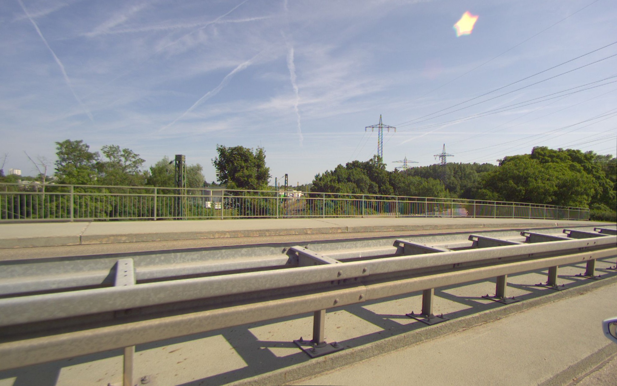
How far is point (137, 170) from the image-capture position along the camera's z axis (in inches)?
2271

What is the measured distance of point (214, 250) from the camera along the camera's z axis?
7.44 metres

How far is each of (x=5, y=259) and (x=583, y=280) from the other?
10.2 meters

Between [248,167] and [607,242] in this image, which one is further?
[248,167]

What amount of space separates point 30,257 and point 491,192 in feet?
106

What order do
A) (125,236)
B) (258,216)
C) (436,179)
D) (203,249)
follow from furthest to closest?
(436,179) → (258,216) → (125,236) → (203,249)

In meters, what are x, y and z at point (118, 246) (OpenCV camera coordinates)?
(-4.70, 1.20, 7.74)

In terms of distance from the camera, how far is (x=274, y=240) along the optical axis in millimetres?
9249

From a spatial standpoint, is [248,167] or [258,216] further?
[248,167]

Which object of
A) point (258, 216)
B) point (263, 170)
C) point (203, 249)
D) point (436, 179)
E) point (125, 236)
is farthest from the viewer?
point (436, 179)

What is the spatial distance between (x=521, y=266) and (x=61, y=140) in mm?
59394

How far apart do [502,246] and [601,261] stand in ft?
15.1

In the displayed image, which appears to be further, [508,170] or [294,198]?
[508,170]

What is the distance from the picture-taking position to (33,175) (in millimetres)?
43049

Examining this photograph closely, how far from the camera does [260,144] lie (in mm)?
19749

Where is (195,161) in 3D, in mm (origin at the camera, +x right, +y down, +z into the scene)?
(-27394, -7565, 75007)

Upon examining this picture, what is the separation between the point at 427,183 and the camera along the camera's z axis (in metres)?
79.4

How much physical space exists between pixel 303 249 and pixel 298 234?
2.98 meters

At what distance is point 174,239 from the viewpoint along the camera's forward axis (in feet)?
29.8

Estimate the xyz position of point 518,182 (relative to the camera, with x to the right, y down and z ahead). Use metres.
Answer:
(19.33, -1.14, 29.42)

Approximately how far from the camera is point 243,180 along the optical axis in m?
17.6

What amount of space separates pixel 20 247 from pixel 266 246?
18.2 ft

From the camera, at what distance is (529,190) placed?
2836cm
